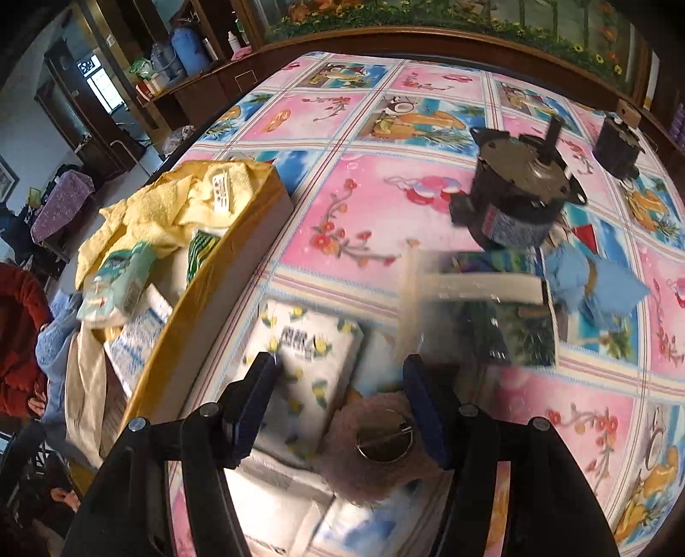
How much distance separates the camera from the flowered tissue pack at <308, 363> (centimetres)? ~11.4 cm
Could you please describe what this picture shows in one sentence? A two-fingered gripper is held over a table with a colourful patterned cloth, where there are soft packs, a fuzzy pinkish item, dark containers and a box filled with packets and yellow cloth.
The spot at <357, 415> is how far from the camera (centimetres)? ~10.4 cm
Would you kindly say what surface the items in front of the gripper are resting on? They are on a table covered with a pink, blue and white cloth printed with flowers and fruit.
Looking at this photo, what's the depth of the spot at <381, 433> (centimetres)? ~9.7 cm
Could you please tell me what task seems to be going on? Possibly picking up or sorting small household items
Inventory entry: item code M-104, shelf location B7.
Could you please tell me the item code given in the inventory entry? M-104
